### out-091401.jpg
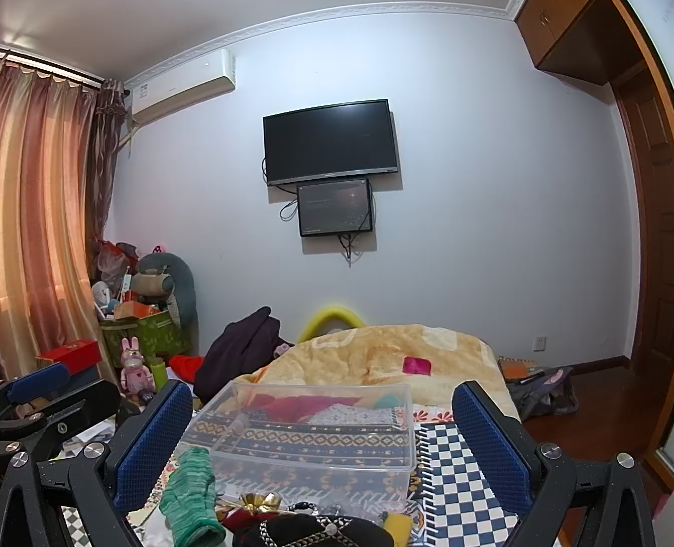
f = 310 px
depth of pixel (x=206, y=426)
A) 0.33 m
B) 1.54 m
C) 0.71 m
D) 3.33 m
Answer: A
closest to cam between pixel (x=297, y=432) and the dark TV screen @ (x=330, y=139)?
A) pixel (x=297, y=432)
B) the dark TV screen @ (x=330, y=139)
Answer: A
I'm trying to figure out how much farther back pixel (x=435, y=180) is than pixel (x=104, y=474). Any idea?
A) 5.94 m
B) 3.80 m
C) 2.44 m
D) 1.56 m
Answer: D
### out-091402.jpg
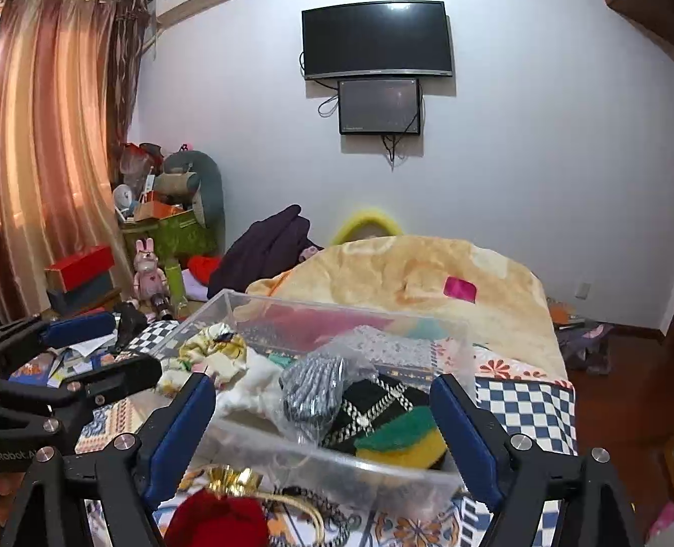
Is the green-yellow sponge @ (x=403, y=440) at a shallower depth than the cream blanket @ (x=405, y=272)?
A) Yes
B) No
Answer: A
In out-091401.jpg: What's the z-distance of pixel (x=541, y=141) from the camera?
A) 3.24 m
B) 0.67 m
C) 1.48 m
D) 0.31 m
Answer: C
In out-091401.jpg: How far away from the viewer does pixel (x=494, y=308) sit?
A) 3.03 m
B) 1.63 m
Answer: B
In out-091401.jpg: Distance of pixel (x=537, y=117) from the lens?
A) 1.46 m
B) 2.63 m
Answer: A
